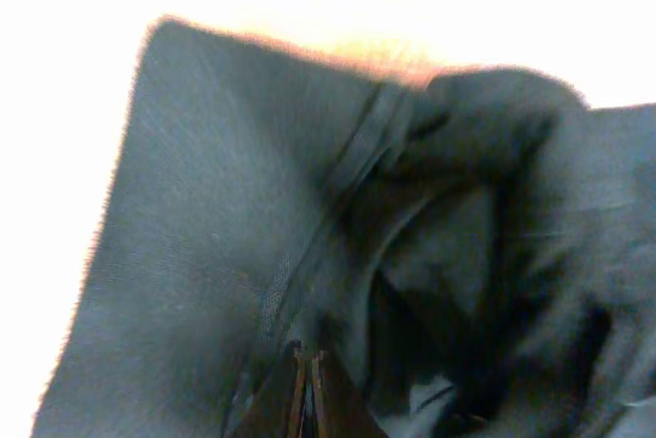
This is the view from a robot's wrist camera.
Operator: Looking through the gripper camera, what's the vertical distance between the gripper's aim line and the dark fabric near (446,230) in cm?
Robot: up by 1.2
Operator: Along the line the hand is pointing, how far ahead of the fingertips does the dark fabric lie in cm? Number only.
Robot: 4.5
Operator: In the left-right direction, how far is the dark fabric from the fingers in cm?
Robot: right by 4.5
